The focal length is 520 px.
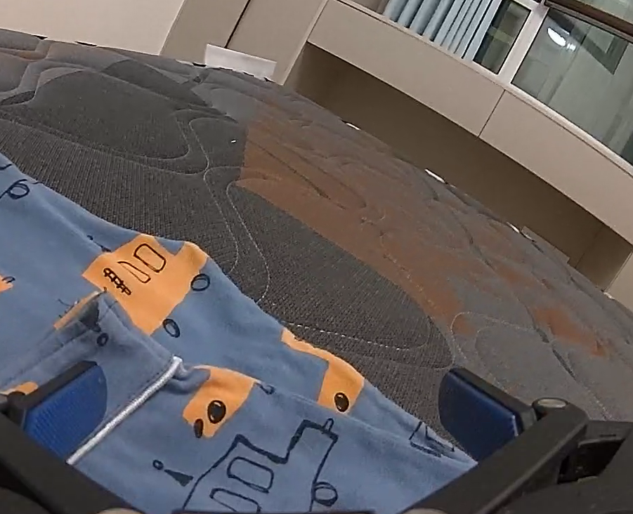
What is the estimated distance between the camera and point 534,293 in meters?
0.671

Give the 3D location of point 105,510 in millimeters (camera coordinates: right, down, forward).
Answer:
(-26, 33, 57)

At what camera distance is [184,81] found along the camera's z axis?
2.332 ft

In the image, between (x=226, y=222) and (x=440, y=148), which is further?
(x=440, y=148)

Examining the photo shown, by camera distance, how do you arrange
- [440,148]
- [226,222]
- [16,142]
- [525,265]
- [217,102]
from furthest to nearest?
[440,148] → [525,265] → [217,102] → [226,222] → [16,142]

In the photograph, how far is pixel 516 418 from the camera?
94 millimetres

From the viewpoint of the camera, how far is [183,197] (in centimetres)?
34.7

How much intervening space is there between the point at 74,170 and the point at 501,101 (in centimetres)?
154.8

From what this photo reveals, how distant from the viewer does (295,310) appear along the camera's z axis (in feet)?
0.953

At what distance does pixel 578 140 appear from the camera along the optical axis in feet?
4.972

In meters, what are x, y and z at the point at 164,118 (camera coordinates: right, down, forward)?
(-0.148, -0.136, 0.483)

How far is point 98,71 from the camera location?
1.751ft

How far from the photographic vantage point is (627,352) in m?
0.704

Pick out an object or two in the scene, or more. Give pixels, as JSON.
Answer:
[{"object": "white drawstring", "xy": [124, 414]}]

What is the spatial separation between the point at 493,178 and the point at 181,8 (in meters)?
1.399

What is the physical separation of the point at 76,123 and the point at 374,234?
0.958 feet

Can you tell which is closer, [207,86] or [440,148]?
[207,86]

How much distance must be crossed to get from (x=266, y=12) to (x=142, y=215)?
5.486 ft
